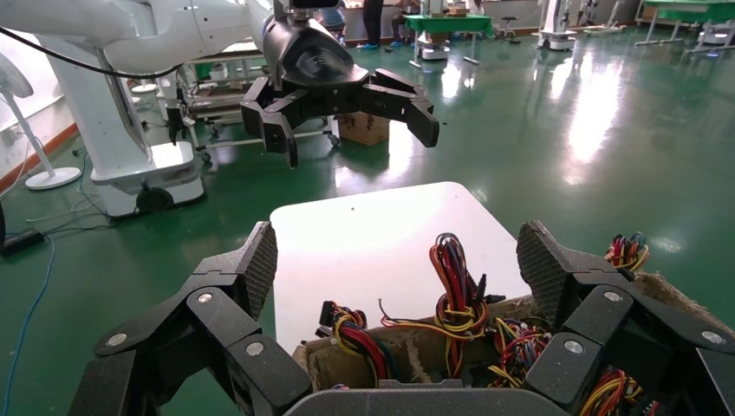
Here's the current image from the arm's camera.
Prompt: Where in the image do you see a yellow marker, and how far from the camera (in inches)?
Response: Not in view

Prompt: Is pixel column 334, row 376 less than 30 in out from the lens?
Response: Yes

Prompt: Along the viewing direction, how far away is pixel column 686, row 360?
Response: Approximately 3.3 in

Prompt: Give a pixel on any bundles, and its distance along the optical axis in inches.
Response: column 456, row 295, 13.5 in

